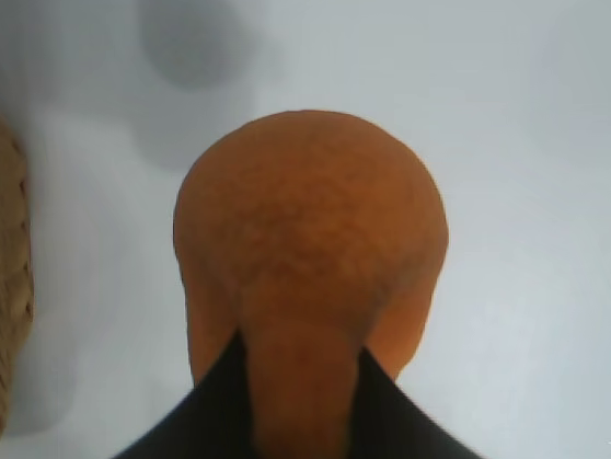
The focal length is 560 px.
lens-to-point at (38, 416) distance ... 336 millimetres
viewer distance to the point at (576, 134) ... 302 millimetres
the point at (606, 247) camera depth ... 307 millimetres
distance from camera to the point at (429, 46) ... 301 millimetres
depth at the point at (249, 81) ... 306 millimetres
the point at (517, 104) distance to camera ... 302 millimetres
